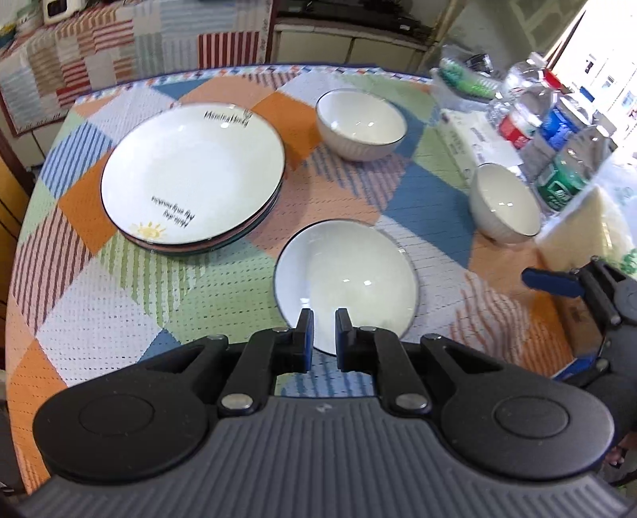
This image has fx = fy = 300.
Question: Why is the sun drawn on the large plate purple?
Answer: It isn't purple; it's yellow.

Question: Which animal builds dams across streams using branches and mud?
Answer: The beaver

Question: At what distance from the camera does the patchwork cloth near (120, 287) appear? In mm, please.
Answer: Approximately 246 millimeters.

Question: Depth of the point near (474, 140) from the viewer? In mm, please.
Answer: Approximately 388 millimeters.

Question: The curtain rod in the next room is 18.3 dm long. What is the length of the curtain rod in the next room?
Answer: The curtain rod in the next room is 18.3 dm long.

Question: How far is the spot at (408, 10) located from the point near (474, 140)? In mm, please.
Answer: Approximately 1333 millimeters.

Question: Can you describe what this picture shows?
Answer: A black gripper is held over a table with a patchwork-patterned cloth, on which there are stacked plates, white bowls and, off to the right, several plastic bottles.

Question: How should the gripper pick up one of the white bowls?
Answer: Gently, by the rim

